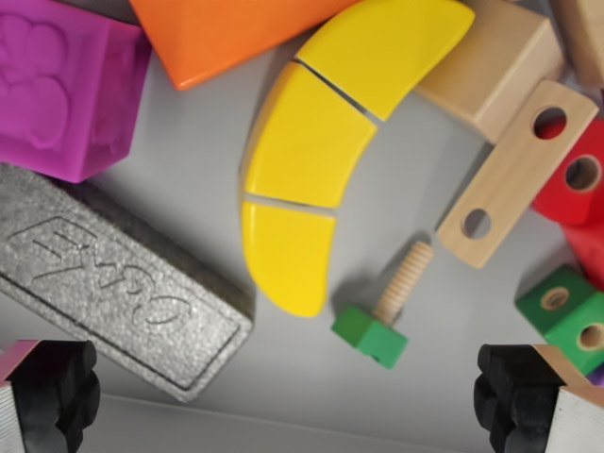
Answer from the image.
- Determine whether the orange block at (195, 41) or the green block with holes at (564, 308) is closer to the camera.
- The orange block.
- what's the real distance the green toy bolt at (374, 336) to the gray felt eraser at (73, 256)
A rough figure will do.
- 130 mm.
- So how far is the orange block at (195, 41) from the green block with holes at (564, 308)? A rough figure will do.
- 190 mm.
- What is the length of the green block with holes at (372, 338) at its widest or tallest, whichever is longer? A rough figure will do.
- 32 mm.
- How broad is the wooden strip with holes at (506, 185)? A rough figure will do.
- 24 mm.
